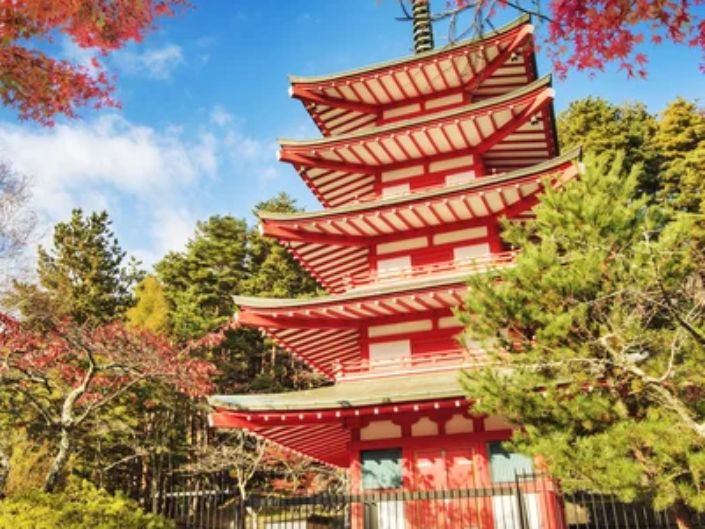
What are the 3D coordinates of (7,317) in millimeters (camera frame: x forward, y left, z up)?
(11137, 6760, -1035)

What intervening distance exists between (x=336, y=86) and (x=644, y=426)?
11.5 metres

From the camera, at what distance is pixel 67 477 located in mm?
22196

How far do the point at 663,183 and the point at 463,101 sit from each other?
22539mm

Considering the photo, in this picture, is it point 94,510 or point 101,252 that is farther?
point 101,252

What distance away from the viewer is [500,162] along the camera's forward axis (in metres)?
16.3

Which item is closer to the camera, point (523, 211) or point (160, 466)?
point (523, 211)

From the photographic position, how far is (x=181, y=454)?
26.1m

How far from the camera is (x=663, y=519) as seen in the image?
9.95 metres

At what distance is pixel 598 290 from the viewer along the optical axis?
29.3ft

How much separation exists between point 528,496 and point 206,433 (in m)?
20.7

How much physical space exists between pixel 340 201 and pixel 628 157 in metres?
24.9

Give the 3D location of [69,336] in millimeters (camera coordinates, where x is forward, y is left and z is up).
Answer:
(11850, 5876, -1496)

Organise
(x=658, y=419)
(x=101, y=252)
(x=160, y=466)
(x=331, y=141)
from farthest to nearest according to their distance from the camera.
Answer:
(x=101, y=252) > (x=160, y=466) > (x=331, y=141) > (x=658, y=419)

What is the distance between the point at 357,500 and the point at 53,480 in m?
5.29

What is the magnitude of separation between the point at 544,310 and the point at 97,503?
7.48 metres

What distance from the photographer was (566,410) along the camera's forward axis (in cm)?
892

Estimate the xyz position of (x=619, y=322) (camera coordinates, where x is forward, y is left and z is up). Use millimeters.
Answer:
(8471, -3726, -817)

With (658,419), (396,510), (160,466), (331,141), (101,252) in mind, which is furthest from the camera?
(101,252)

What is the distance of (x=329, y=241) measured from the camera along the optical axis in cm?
1501

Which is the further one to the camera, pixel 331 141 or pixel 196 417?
pixel 196 417

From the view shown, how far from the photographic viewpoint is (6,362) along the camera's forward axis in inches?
411

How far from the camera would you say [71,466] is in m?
23.0
